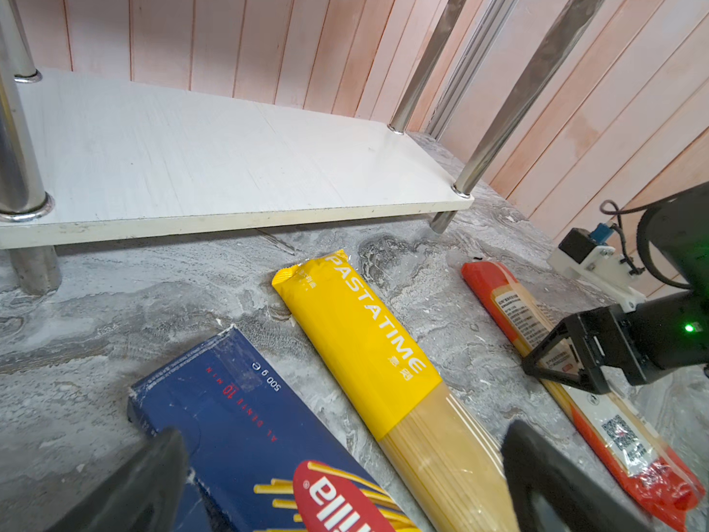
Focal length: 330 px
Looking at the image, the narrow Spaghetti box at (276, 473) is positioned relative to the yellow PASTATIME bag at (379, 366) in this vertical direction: down.
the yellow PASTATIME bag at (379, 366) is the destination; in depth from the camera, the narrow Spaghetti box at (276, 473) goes farther
